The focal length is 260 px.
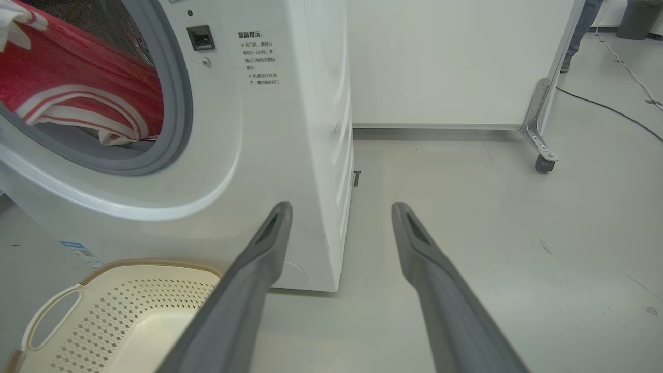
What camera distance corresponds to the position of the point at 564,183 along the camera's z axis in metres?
0.710

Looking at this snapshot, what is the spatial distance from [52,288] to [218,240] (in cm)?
52.8

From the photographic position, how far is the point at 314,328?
18.59 inches

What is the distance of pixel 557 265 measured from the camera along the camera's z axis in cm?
52.5

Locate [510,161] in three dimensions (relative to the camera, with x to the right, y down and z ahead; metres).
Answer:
(0.579, -0.139, 0.809)

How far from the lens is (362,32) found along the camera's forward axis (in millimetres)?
706

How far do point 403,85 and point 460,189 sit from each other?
1.185ft

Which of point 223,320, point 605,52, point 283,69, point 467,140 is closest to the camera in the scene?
point 223,320

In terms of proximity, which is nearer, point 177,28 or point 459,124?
point 177,28

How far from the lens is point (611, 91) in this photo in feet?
3.695

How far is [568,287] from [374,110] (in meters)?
0.688

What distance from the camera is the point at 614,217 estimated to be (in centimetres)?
59.8

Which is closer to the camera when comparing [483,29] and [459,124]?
[483,29]

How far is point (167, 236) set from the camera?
0.425 metres

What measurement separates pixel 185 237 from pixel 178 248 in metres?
0.046

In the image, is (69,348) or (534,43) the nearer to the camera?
(69,348)

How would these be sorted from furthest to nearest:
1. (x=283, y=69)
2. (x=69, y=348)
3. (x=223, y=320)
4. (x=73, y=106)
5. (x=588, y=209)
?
1. (x=588, y=209)
2. (x=69, y=348)
3. (x=73, y=106)
4. (x=283, y=69)
5. (x=223, y=320)

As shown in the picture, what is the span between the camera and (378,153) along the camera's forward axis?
2.978ft

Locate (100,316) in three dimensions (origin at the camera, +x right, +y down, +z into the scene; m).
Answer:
(-0.402, 0.196, 0.432)

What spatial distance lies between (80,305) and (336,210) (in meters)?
0.452

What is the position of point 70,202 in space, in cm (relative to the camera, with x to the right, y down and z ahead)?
(-41.8, -0.3, 39.7)

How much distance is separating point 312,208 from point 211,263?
0.251 metres

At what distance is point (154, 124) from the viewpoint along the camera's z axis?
38.9cm
